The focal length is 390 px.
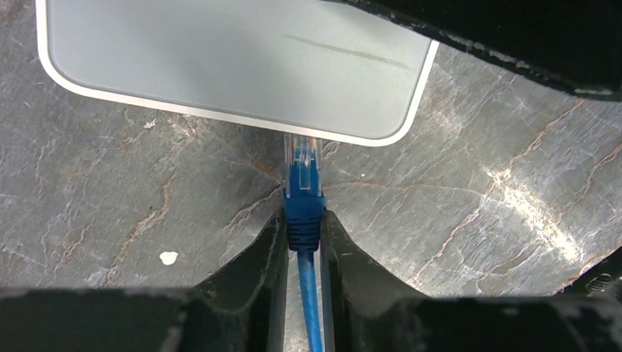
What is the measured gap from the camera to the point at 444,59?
133 millimetres

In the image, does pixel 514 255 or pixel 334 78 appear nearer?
pixel 334 78

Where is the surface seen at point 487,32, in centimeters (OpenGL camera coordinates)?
(2.8, 2.3, -6.2)

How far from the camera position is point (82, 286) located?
15.5 centimetres

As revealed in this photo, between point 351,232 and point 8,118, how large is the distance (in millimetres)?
126

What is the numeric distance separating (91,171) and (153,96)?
0.164 ft

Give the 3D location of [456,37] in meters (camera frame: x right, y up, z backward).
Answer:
(0.024, 0.023, -0.065)

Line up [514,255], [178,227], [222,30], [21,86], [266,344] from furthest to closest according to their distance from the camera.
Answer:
[514,255] > [178,227] > [21,86] > [222,30] > [266,344]

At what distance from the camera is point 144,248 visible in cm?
15.1

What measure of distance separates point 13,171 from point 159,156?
0.049m

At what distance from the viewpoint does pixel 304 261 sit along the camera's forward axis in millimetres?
136

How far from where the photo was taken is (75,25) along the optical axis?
94 mm

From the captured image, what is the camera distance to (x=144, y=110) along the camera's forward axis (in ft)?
0.421

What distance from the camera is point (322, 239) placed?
0.412 ft

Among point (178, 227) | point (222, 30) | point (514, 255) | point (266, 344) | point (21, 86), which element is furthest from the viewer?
point (514, 255)

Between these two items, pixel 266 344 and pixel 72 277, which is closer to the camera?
pixel 266 344

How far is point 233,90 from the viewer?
4.18 inches

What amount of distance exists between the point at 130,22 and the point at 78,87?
0.90 inches

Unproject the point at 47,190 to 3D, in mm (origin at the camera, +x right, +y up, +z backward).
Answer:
(-93, -5, -136)

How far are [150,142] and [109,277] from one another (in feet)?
0.203

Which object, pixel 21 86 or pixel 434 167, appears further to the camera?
pixel 434 167

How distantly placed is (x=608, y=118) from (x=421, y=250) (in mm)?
89

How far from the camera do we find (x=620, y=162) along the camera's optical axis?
16.0 centimetres
